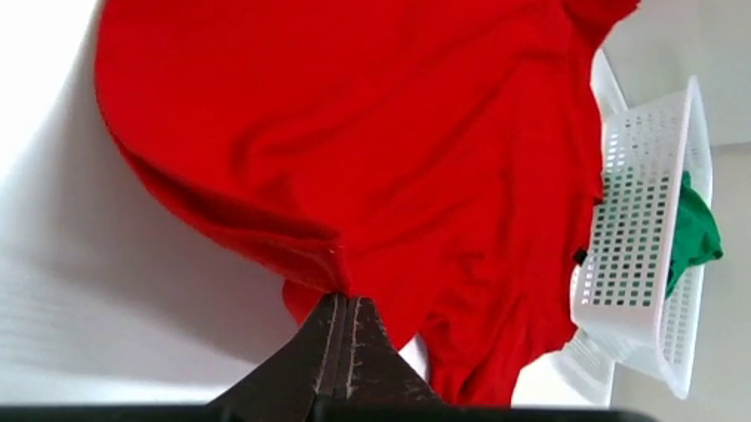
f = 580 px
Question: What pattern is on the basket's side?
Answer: It has a grid of small holes.

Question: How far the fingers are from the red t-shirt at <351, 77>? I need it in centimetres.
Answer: 19.1 cm.

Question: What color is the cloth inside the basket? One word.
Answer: Green

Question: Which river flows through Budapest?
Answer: The Danube

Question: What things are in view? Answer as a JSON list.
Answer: ["red cloth", "white basket", "green cloth", "black gripper"]

